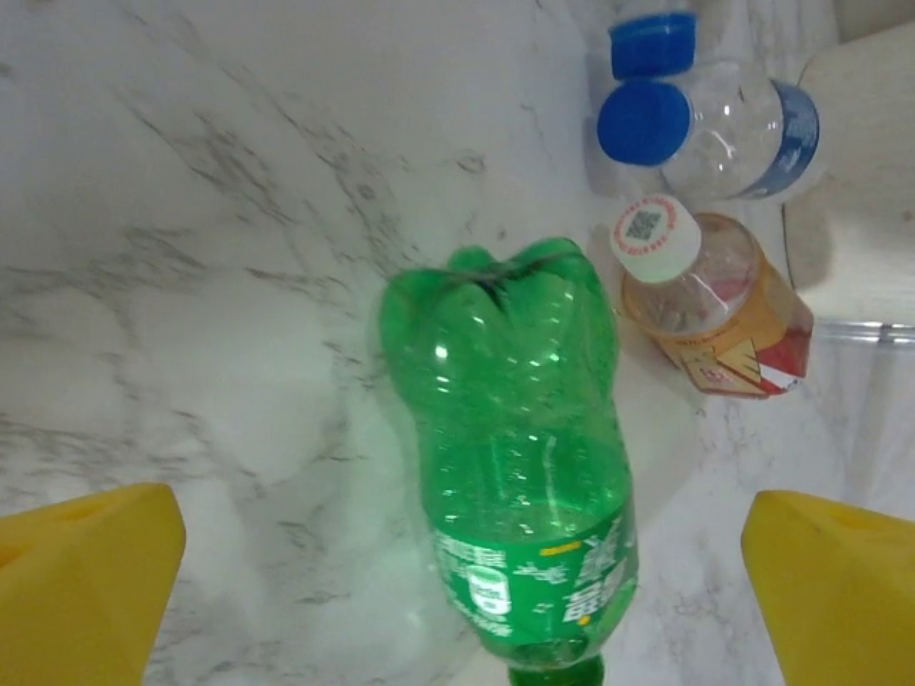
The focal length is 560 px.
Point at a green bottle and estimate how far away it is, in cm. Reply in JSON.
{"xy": [522, 472], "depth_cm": 13.6}
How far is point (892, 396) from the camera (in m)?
0.704
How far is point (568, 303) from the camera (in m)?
0.133
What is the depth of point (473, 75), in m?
0.182
